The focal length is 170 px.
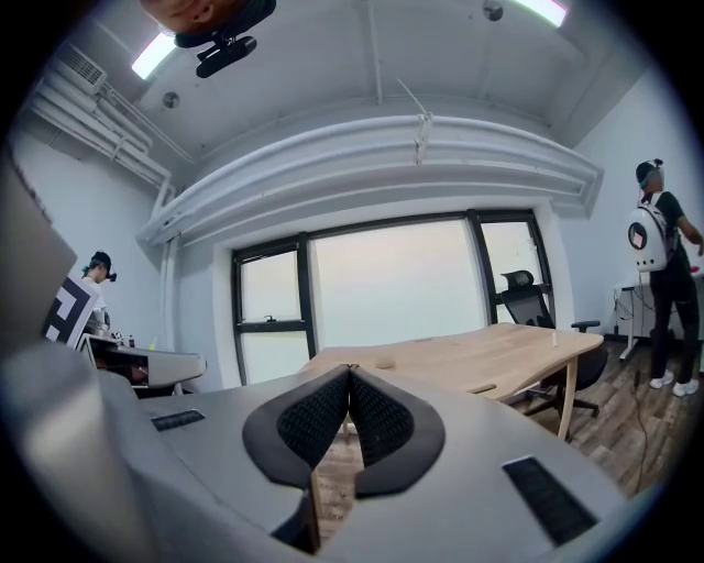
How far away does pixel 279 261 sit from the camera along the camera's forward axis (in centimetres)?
159.9

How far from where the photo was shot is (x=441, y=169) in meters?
1.125

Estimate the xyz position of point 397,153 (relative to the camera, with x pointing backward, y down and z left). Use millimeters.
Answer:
(-933, -849, -303)

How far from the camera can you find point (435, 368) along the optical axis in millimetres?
570

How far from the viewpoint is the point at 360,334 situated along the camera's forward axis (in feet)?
4.707

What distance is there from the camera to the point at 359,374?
0.097 m

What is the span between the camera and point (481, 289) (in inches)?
51.65

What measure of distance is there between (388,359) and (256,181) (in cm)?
144.3

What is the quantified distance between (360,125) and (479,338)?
139.6cm

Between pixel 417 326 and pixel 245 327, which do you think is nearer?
pixel 417 326

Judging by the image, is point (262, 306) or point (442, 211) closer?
point (442, 211)

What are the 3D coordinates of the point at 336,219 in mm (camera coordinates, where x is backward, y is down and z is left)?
(-1374, -523, 140)

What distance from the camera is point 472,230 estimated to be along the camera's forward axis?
1.347 m

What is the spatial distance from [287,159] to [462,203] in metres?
1.441

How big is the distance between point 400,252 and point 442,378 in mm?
1168

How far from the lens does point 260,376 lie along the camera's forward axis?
1480 mm

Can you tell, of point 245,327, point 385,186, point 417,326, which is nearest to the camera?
point 385,186

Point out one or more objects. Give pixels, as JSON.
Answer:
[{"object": "office chair", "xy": [526, 304]}, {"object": "backpack", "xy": [658, 243]}]
